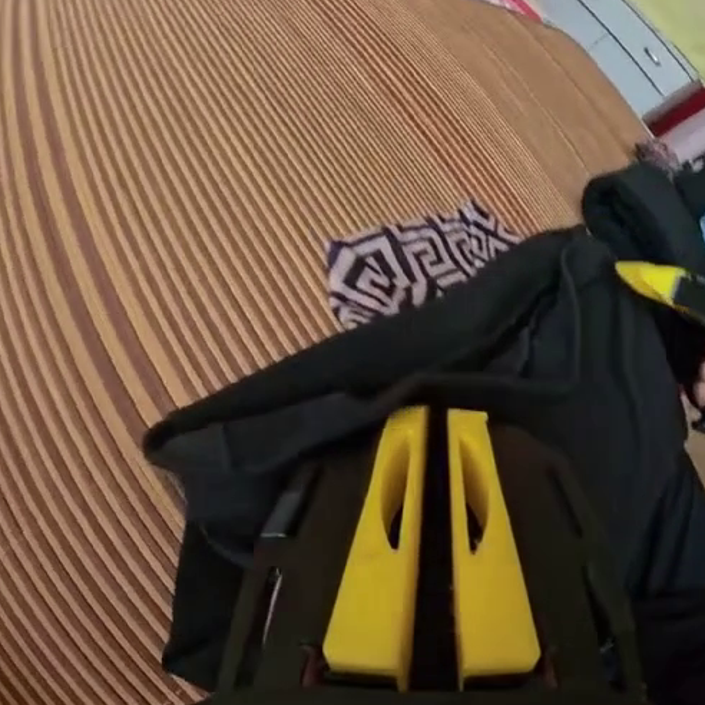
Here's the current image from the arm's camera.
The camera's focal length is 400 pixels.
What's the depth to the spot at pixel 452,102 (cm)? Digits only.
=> 43.8
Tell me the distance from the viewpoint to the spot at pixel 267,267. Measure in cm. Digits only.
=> 25.6
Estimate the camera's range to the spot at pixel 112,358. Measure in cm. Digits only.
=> 20.0
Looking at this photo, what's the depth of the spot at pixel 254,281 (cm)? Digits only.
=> 25.0
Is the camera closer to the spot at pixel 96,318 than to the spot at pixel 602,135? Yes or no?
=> Yes.
